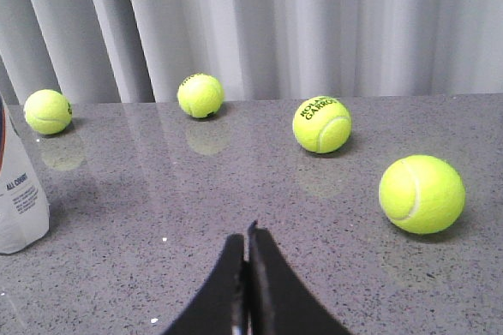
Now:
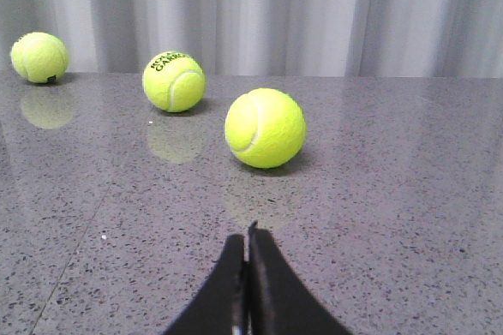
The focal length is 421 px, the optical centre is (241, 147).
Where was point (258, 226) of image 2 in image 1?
[419, 308]
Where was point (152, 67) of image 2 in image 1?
[302, 115]
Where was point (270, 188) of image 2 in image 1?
[427, 258]
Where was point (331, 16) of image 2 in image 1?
[488, 30]
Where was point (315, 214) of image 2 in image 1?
[478, 298]
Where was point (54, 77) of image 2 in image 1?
[212, 113]
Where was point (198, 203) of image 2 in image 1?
[357, 273]
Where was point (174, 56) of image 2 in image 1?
[322, 104]
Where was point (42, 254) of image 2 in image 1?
hidden
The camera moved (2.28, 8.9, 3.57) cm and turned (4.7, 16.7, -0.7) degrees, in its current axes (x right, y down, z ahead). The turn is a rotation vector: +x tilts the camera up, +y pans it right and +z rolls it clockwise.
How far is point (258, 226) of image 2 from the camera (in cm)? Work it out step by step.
Same point in image 1: (419, 308)
Lens distortion: small
Corrected for the turn = (419, 308) rotated by (-4.7, -16.7, 0.7) degrees = (288, 337)
Parallax in y = 337 − 226 = 111 px
Pixels from centre = 337 − 147 = 190 px
Depth = (focal length × move down − pixels from centre × move ahead) / parallax = (421 × 8.9 − 190 × 3.57) / 111 = (3746.9 − 678.3) / 111 = 3068.6 / 111 = 27.6 cm
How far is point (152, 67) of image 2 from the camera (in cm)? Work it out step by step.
Same point in image 1: (302, 115)
Lens distortion: small
Corrected for the turn = (302, 115) rotated by (-4.7, -16.7, 0.7) degrees = (179, 150)
Parallax in y = 150 − 67 = 83 px
Pixels from centre = 150 − 147 = 3 px
Depth = (focal length × move down − pixels from centre × move ahead) / parallax = (421 × 8.9 − 3 × 3.57) / 83 = (3746.9 − 10.71) / 83 = 3736.19 / 83 = 45.0 cm
